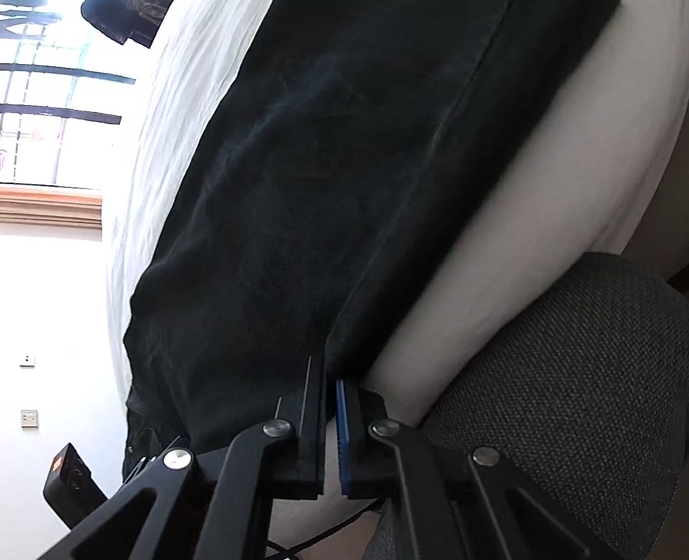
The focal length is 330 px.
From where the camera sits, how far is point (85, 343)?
129.8cm

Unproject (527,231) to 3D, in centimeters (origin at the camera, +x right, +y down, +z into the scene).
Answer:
(5.7, -1.5, 8.9)

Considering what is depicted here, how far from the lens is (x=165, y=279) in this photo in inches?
8.87

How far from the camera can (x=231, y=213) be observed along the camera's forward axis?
173 mm

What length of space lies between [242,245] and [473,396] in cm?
13.1

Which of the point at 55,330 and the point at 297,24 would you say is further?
the point at 55,330

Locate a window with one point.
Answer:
(26, 70)

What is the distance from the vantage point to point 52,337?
1.169 meters

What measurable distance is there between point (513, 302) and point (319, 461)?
0.252 ft

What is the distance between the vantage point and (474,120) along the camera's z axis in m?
0.086

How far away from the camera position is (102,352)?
4.384ft

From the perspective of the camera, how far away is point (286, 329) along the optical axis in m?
0.145

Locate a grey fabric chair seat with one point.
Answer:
(566, 389)

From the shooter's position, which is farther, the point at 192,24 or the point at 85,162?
the point at 85,162

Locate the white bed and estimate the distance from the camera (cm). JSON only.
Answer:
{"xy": [513, 241], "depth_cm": 9.2}

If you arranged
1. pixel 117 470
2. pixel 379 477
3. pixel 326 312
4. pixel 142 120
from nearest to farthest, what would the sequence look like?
pixel 379 477 → pixel 326 312 → pixel 142 120 → pixel 117 470

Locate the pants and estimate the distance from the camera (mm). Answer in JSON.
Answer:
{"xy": [355, 150], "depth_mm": 124}

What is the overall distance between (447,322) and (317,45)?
15.3 cm

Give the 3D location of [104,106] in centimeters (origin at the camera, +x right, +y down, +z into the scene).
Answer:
(-181.3, -134.1, 173.6)

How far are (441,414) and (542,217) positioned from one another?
77 mm

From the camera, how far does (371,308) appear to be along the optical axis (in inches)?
4.36
